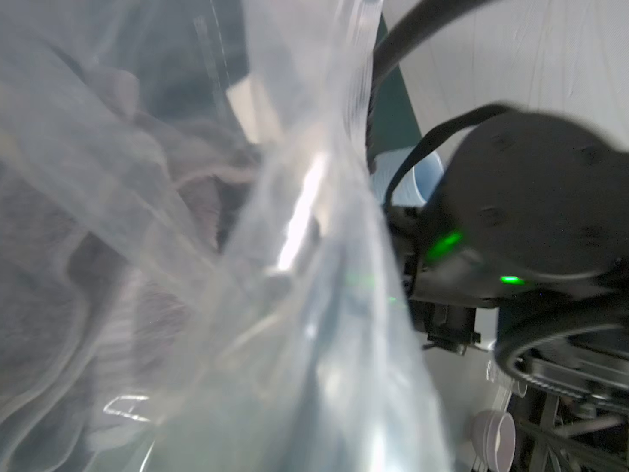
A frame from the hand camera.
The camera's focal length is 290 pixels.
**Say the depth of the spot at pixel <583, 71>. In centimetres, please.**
~45.1 cm.

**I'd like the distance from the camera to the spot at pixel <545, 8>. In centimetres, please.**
~44.0 cm.

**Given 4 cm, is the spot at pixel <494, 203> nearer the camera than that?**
No.

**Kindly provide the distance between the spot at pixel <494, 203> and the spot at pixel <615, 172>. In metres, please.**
~0.039 m.

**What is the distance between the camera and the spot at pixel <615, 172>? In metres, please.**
~0.100 m.

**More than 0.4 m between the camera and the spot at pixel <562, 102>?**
Yes.

